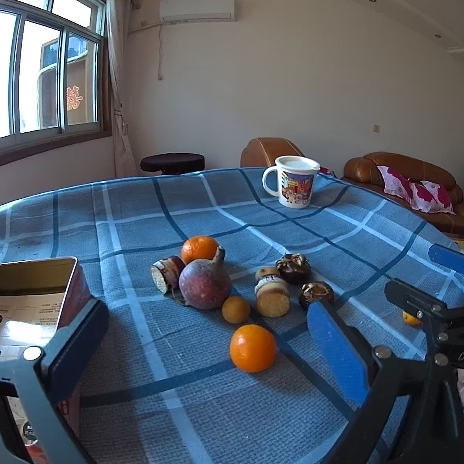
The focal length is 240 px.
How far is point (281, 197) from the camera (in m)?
0.515
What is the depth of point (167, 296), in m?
0.252
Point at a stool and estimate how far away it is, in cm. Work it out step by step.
Pixel: (167, 162)
Opposite edges: (140, 164), (204, 164)
Apparent size = 204 − 140 = 64 px
True size ≈ 58.5 cm
Depth = focal length × true size / apparent size = 240 × 58.5 / 64 = 219.4 cm
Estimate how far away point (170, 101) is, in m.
2.272
